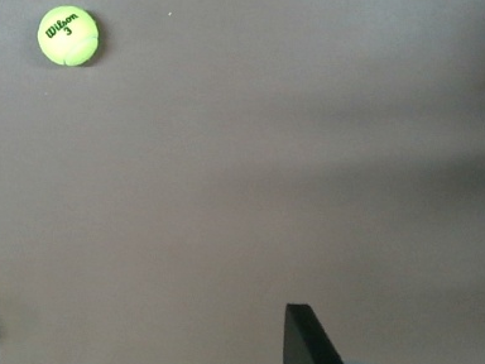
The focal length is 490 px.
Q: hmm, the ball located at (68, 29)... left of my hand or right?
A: Left, judging by the image.
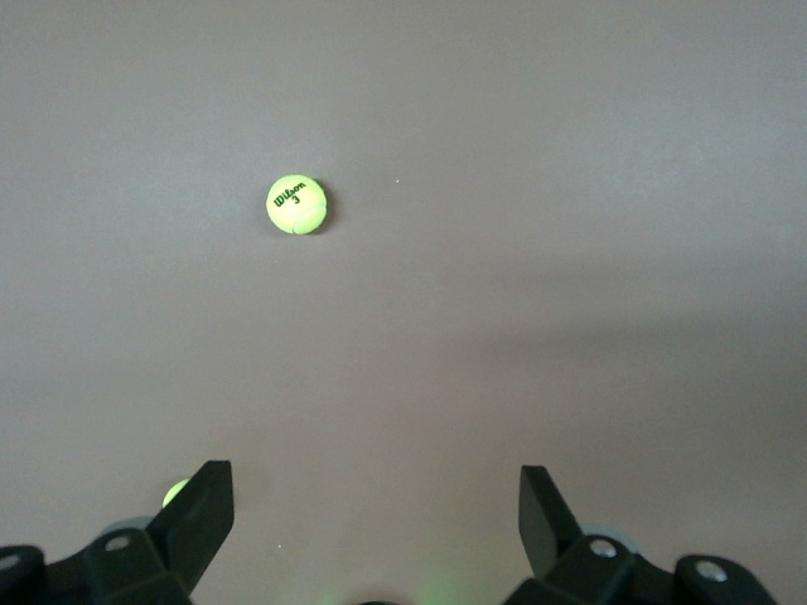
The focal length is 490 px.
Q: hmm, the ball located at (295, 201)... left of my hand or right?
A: Left, judging by the image.
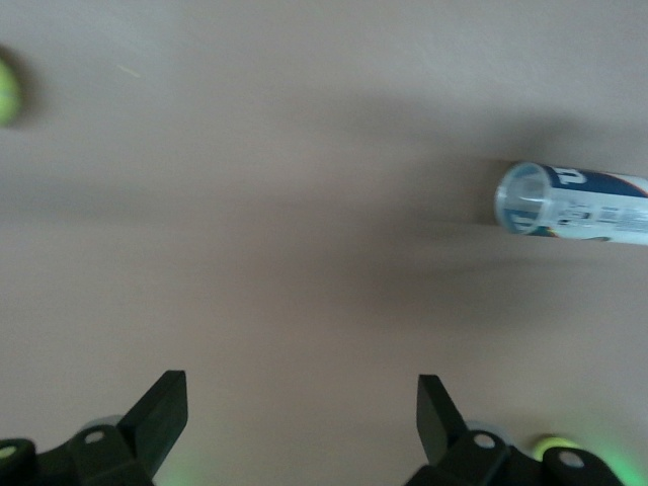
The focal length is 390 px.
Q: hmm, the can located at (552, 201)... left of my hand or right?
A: Right, judging by the image.
